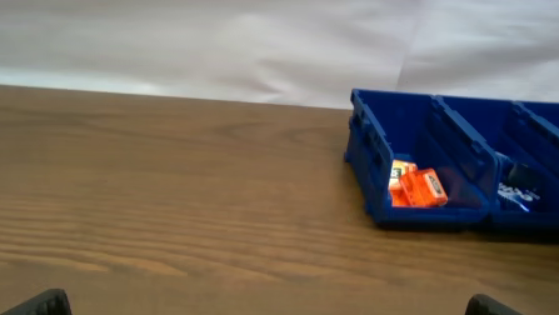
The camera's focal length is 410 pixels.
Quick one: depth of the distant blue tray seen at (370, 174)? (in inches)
~15.9 in
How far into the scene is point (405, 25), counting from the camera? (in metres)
~0.564 m
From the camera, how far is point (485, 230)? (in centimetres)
~41.0 cm
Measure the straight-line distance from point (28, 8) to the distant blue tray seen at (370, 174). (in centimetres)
~51.5 cm
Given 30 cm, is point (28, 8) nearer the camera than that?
No
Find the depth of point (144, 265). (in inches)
~12.7 in
